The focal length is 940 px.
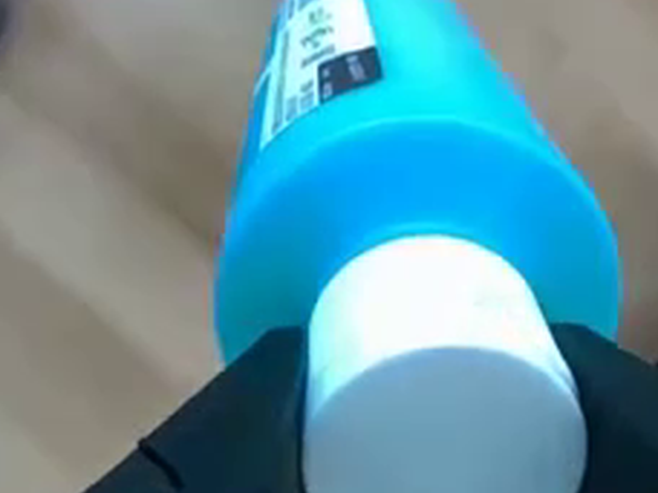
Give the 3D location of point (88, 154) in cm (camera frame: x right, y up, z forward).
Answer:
(-7.0, 2.7, 27.6)

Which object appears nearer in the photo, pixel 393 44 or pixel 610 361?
pixel 610 361

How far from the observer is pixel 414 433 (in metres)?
0.086

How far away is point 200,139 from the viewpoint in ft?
0.910

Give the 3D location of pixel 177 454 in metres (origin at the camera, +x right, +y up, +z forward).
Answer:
(-0.012, -0.016, 0.074)

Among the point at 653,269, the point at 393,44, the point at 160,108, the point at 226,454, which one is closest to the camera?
the point at 226,454

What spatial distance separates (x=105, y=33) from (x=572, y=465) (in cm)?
21.7

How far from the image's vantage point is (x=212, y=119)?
27.7cm

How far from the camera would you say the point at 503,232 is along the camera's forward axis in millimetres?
107

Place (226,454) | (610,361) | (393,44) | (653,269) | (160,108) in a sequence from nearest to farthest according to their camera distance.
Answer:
(226,454) → (610,361) → (393,44) → (160,108) → (653,269)

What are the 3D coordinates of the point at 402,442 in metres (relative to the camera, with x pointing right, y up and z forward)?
(0.007, -0.018, 0.086)

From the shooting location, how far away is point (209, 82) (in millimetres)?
274

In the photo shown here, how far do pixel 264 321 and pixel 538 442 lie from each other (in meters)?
0.037

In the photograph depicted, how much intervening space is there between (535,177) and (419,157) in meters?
0.013

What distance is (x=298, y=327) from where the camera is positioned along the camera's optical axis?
0.109 meters

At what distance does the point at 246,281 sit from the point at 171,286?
7.15 inches

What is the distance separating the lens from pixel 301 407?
0.088 m

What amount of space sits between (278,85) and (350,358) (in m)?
0.062

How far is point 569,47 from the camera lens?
0.280 m

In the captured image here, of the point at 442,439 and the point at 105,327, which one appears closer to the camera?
the point at 442,439

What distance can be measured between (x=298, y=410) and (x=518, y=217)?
3.6 centimetres

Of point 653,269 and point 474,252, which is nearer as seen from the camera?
point 474,252

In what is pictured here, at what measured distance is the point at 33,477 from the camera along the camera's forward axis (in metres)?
0.295
